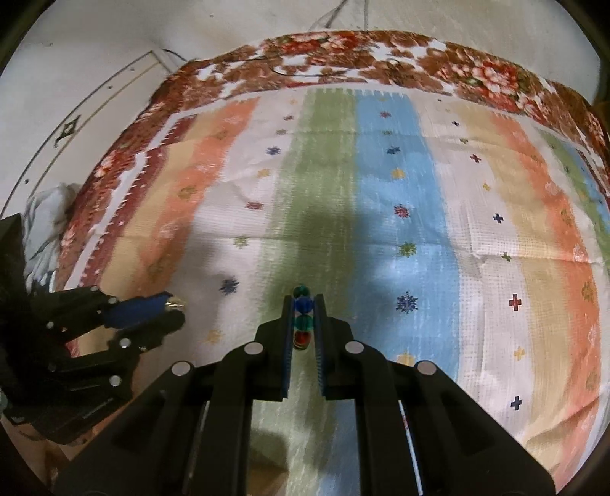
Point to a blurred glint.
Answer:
[176,303]

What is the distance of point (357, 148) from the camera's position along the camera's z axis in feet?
1.095

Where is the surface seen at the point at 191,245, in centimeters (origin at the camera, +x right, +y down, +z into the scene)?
(-15.5, -0.3, 29.3)

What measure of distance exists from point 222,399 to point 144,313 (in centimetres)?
12.7

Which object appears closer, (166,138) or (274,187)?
(274,187)

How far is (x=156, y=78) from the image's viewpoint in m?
0.696

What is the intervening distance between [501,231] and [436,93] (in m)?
0.407

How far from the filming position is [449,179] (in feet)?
0.906

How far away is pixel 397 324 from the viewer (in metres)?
0.204

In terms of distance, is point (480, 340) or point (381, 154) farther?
point (381, 154)

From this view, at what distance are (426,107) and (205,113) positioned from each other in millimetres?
541

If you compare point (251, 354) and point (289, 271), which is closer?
point (251, 354)

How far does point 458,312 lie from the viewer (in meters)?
0.195

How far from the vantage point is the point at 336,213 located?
0.916 feet

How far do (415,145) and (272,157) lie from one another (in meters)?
0.233

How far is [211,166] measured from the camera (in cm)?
37.0

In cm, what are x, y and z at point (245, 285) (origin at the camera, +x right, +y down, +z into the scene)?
(-6.6, 4.3, 25.1)

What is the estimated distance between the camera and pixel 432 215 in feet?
0.836
